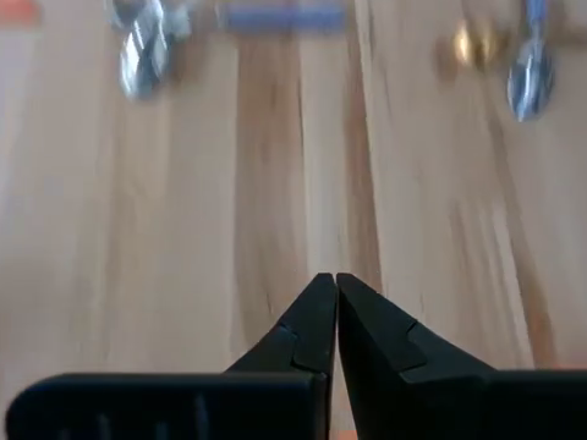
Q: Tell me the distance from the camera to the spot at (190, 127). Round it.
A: 25 cm
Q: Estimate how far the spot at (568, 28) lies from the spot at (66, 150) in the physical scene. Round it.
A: 37 cm
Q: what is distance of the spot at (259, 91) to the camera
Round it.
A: 26 cm
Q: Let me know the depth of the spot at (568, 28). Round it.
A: 30 cm
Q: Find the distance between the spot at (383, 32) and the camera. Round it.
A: 29 cm
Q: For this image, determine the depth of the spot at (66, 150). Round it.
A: 24 cm
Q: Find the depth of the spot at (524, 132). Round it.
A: 27 cm
